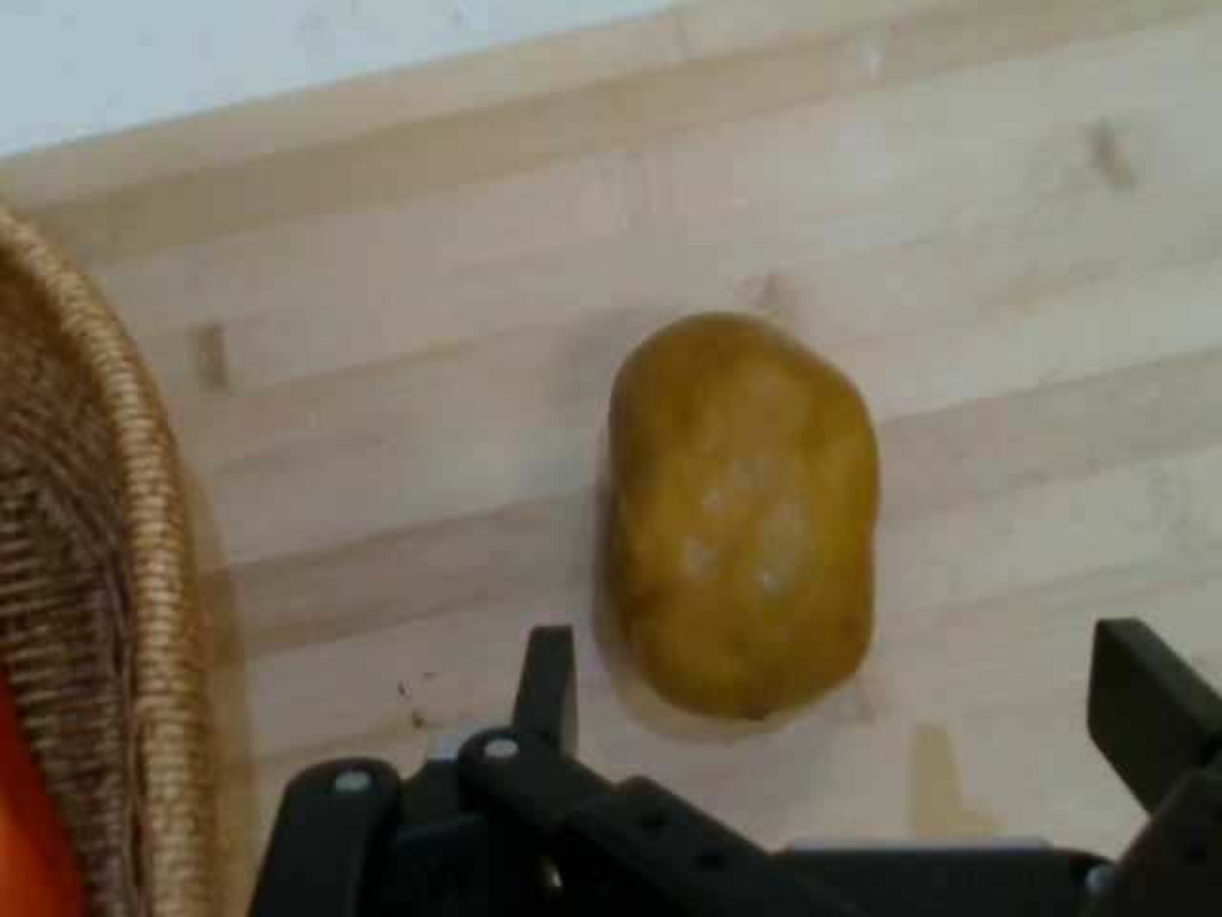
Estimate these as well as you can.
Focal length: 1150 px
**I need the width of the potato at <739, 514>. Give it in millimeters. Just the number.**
58

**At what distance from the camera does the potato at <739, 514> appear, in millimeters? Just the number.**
234

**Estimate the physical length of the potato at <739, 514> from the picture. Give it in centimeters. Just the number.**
9.0

